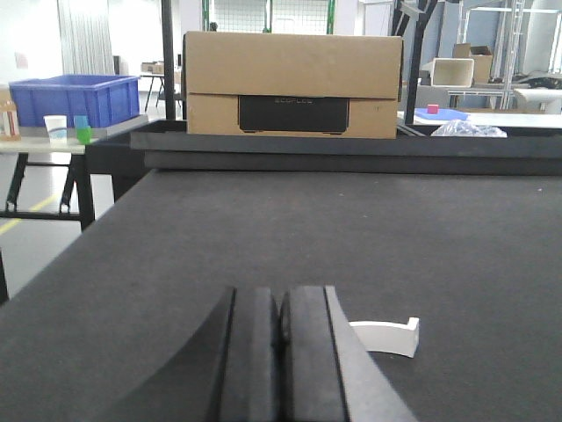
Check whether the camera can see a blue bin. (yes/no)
Yes
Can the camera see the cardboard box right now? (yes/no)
Yes
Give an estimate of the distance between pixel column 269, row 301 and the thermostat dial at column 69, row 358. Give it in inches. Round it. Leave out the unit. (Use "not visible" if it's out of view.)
not visible
